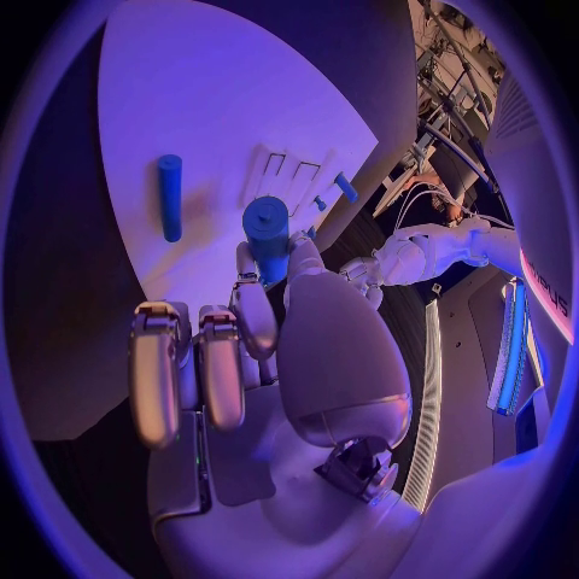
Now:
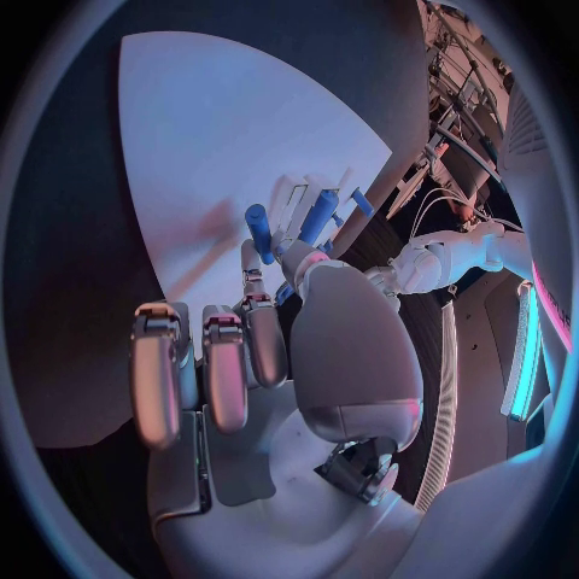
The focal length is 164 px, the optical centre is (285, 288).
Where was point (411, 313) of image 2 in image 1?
[395, 308]
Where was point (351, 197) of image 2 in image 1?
[335, 181]
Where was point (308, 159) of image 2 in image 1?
[287, 131]
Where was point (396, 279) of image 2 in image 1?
[379, 269]
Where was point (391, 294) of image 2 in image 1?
[374, 286]
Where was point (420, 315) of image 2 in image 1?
[403, 311]
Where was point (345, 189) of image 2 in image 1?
[328, 172]
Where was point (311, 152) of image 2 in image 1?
[291, 124]
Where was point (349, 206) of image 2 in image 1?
[333, 193]
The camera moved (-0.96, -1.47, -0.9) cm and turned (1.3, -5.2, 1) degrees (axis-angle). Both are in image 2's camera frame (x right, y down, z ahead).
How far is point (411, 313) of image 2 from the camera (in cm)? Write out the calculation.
Match in image 1: (395, 308)
Lens distortion: too large to triangulate
Estimated depth ~ 153.5 cm
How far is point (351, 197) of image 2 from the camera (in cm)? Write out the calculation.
Match in image 1: (335, 181)
Lens distortion: too large to triangulate
Estimated depth ~ 25.2 cm
